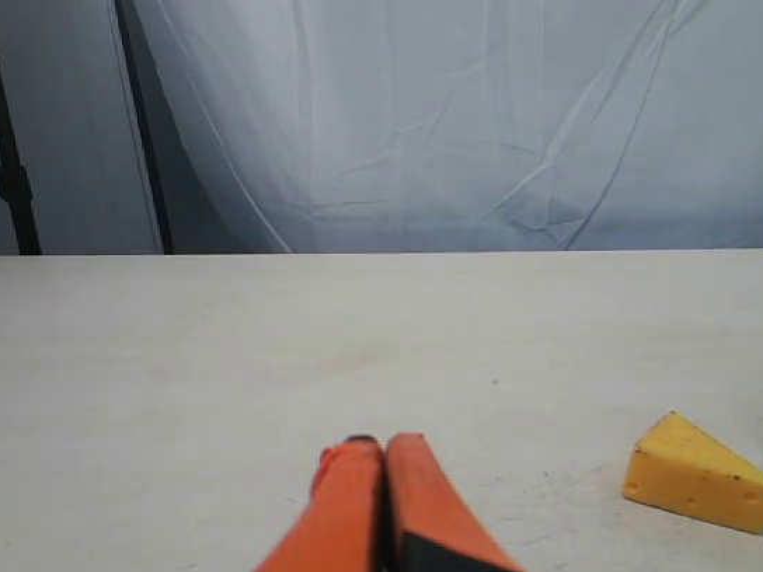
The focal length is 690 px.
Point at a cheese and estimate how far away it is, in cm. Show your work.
Pixel: (683, 473)
Edges: (692, 516), (715, 439)
Size in pixels = sqrt((715 - 692)^2 + (516 - 439)^2) = 80 px
True size ≈ 4.2 cm
Distance from the camera = focal length * true size / size in pixels = 690 * 4.2 / 80 = 36.2 cm
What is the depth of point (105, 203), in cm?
84.4
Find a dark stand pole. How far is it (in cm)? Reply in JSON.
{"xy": [7, 178], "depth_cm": 72.0}
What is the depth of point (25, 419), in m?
0.450
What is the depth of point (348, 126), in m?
0.678
